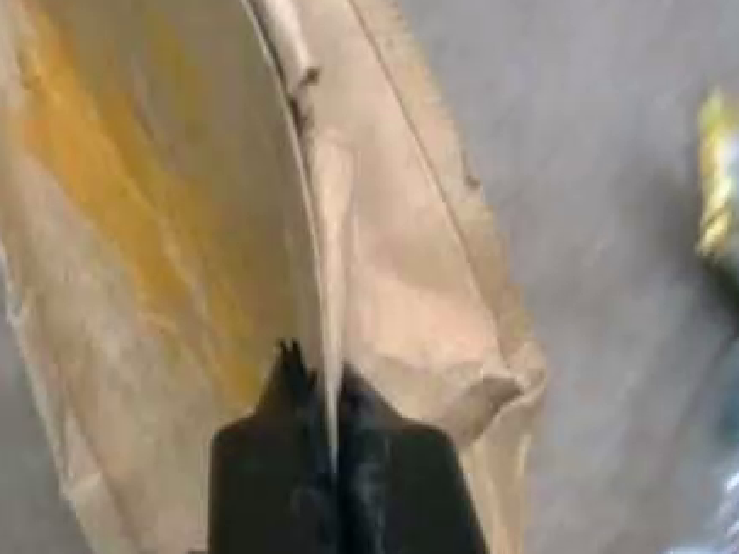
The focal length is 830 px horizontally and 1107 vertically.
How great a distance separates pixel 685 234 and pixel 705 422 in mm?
80

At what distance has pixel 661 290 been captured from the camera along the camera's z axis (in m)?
0.37

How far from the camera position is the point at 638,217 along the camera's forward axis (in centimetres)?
38.4

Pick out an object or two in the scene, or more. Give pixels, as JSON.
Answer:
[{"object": "paper bag", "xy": [188, 166]}]

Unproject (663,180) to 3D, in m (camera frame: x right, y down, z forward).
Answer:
(0.129, -0.030, 0.401)

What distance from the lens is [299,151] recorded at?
0.14m

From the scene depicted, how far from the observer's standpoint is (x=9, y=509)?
0.763 ft

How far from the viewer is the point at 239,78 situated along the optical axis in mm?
143

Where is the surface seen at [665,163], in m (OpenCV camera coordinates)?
(0.131, -0.037, 0.406)

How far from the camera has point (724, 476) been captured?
0.977 feet

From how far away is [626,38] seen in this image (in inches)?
17.38

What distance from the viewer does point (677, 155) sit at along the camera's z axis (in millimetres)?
412

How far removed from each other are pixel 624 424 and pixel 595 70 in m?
0.15

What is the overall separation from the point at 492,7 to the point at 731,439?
191mm
